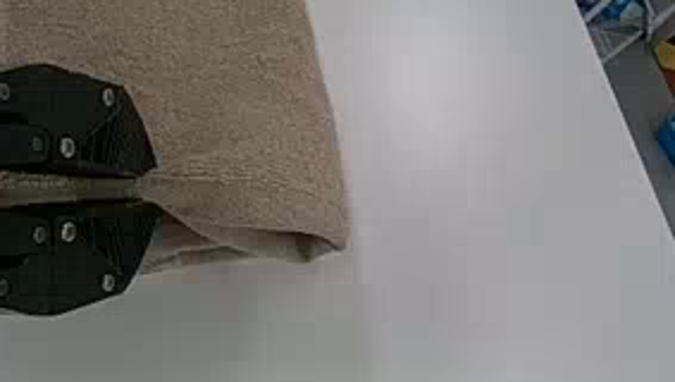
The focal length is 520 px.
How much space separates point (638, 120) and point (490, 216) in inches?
71.54

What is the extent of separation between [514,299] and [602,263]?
3.23 inches

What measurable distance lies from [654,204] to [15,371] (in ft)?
1.36

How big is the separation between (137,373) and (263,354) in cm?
5.5

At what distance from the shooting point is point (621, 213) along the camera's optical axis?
1.213ft

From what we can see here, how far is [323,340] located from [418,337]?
0.174 ft

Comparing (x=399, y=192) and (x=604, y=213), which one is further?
(x=604, y=213)

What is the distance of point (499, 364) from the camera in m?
0.28

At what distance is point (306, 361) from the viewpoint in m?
0.25

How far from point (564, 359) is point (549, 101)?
19.2cm

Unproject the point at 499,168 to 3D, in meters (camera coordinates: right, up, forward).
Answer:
(0.108, 0.015, 0.345)

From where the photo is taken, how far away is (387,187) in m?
0.30

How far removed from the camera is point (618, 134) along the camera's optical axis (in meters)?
0.41

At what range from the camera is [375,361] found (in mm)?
259

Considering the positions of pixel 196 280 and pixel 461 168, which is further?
pixel 461 168

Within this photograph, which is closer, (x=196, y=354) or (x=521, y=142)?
(x=196, y=354)

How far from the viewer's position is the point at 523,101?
1.258ft

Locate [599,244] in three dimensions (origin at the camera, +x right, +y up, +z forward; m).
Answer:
(0.177, -0.036, 0.350)

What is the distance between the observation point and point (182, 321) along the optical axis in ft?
0.77

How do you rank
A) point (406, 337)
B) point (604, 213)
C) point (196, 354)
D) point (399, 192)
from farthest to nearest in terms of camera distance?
point (604, 213)
point (399, 192)
point (406, 337)
point (196, 354)

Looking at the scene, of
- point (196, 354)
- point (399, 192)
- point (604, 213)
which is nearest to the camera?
point (196, 354)

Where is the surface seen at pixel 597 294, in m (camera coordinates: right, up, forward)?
(0.165, -0.066, 0.330)

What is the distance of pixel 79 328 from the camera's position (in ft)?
0.71
